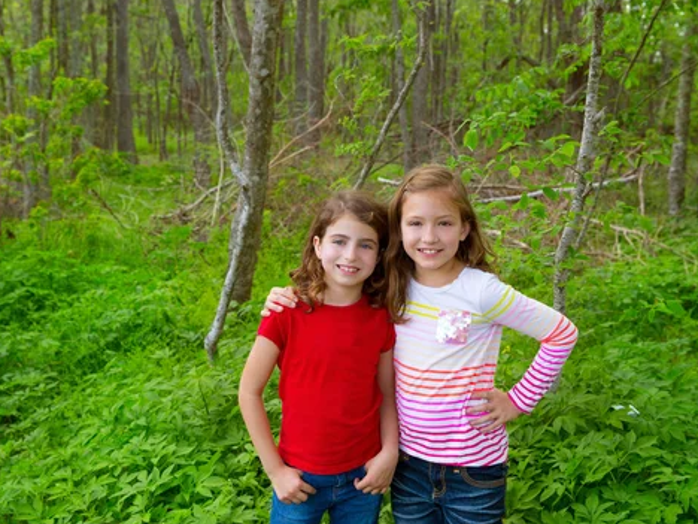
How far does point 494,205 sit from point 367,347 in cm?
222

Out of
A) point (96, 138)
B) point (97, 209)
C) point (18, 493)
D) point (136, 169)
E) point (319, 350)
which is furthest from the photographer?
point (96, 138)

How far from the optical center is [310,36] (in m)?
11.2

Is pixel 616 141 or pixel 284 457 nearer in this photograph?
pixel 284 457

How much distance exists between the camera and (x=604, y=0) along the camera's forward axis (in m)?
2.83

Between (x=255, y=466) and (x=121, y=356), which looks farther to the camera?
(x=121, y=356)

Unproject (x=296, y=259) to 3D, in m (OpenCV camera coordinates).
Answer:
(-0.57, -0.03, 6.51)

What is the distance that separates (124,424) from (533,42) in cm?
1980

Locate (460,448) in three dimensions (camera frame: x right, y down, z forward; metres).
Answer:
(0.36, 0.61, 1.97)

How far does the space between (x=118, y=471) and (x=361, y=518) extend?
1.21m

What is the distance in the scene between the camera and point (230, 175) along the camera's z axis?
7791 mm

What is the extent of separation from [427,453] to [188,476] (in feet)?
3.90

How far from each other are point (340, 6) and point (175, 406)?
737cm

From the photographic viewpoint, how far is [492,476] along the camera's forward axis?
78.8 inches

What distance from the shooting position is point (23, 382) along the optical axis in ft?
13.3

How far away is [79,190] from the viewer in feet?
24.5

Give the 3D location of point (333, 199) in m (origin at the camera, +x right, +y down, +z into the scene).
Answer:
(-0.05, -0.21, 2.07)

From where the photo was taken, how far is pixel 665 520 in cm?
216

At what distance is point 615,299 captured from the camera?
538 cm

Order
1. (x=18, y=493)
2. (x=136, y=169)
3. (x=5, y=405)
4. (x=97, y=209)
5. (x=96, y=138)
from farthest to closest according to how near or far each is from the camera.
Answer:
(x=96, y=138) → (x=136, y=169) → (x=97, y=209) → (x=5, y=405) → (x=18, y=493)

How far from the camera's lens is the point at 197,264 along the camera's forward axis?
652cm

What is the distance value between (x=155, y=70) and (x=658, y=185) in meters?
19.1
